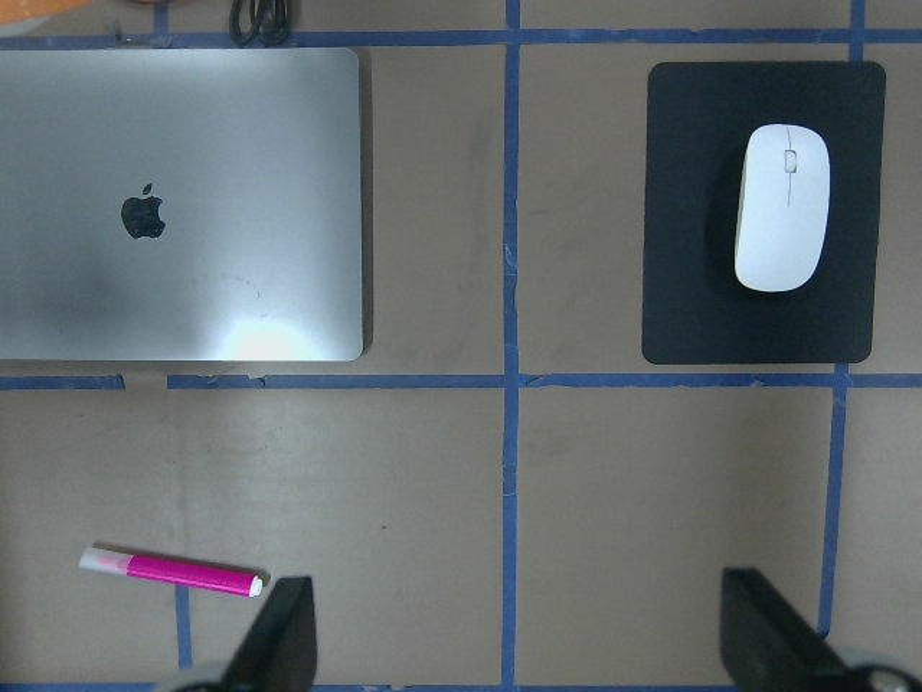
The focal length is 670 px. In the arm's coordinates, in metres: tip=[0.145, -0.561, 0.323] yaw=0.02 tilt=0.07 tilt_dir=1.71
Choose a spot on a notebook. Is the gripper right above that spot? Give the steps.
Notebook: at (180, 186)
Where the gripper would land: (486, 408)
Error right in the image: about -0.206 m
Error up in the image: about 0.160 m
Image right, in the arm's axes = (cos(yaw), sin(yaw)) = (cos(0.02), sin(0.02)) = (1.000, 0.020)
Image up, in the arm's axes = (-sin(yaw), cos(yaw)) = (-0.020, 1.000)
Move = error right * image right + error up * image up = -0.206 * (1.000, 0.020) + 0.160 * (-0.020, 1.000) = (-0.209, 0.156) m
New position = tip + move = (0.145, -0.561) + (-0.209, 0.156) = (-0.064, -0.405) m
Length of the move = sqrt((-0.209)^2 + 0.156^2) = 0.261 m
Lined up (within 0.02 m)? 0.261 >= 0.02, so no
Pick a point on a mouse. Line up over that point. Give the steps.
Mouse: at (782, 215)
Where the gripper would land: (486, 408)
Error right in the image: about 0.197 m
Error up in the image: about 0.126 m
Image right, in the arm's axes = (cos(yaw), sin(yaw)) = (cos(0.02), sin(0.02)) = (1.000, 0.020)
Image up, in the arm's axes = (-sin(yaw), cos(yaw)) = (-0.020, 1.000)
Move = error right * image right + error up * image up = 0.197 * (1.000, 0.020) + 0.126 * (-0.020, 1.000) = (0.194, 0.130) m
New position = tip + move = (0.145, -0.561) + (0.194, 0.130) = (0.339, -0.431) m
Length of the move = sqrt(0.194^2 + 0.130^2) = 0.234 m
Lined up to begin with (within 0.02 m)? 0.234 >= 0.02, so no
